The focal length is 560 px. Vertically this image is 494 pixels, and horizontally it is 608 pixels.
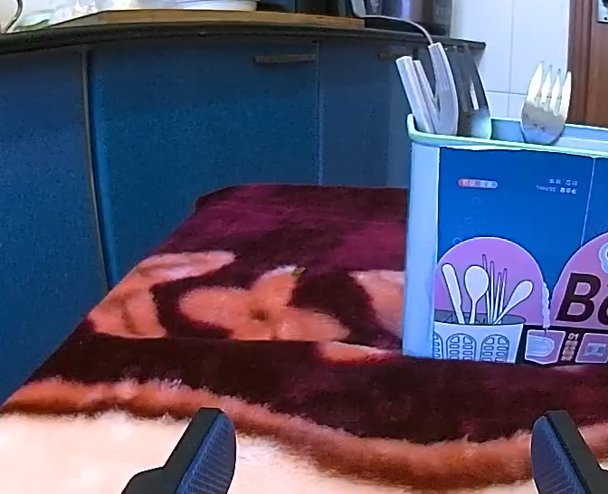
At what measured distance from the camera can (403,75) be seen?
10.73 inches

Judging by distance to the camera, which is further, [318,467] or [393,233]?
[393,233]

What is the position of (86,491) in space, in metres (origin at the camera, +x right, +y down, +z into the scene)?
(-0.083, 0.088, 0.182)

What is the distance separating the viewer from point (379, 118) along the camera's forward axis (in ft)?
3.850

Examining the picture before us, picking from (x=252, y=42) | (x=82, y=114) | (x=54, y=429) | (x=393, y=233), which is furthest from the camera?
(x=252, y=42)

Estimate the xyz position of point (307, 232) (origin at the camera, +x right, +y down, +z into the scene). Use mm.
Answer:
(2, -12, 448)

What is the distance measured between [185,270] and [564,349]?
0.806 feet

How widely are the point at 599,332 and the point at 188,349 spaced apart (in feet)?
0.671

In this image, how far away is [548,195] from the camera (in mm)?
215

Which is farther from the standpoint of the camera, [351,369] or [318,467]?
[351,369]

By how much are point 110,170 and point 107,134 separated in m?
0.045

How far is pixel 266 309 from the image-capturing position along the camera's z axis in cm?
33.4

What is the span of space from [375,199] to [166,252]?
0.219 meters

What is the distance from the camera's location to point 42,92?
0.563 meters

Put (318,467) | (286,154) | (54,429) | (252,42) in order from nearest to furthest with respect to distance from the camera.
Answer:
1. (318,467)
2. (54,429)
3. (252,42)
4. (286,154)

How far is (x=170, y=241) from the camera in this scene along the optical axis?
0.438m

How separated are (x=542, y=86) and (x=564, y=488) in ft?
0.793

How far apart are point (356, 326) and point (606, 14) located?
4.540ft

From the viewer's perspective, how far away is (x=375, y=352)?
0.878 feet

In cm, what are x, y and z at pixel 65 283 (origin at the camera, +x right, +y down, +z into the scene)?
(-29.3, 4.1, 63.9)

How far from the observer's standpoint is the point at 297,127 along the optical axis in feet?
3.120

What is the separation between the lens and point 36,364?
617 millimetres

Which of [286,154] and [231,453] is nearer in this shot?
[231,453]
